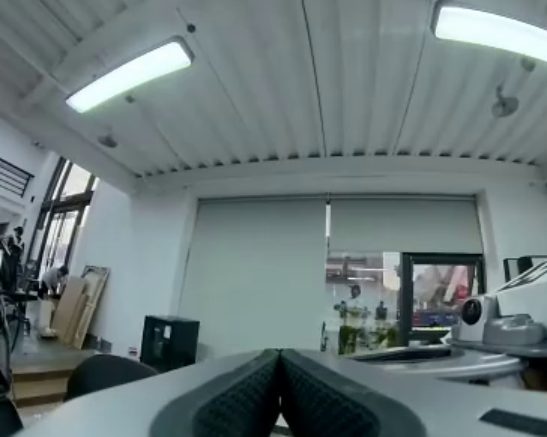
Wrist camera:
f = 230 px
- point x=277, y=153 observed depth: 2.60m
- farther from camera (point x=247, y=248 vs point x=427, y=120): point x=247, y=248
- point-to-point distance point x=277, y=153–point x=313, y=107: 0.80m
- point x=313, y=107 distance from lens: 1.89m
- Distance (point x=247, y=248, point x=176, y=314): 1.24m
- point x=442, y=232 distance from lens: 2.21m
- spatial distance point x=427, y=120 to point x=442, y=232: 1.22m
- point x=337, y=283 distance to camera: 2.34m
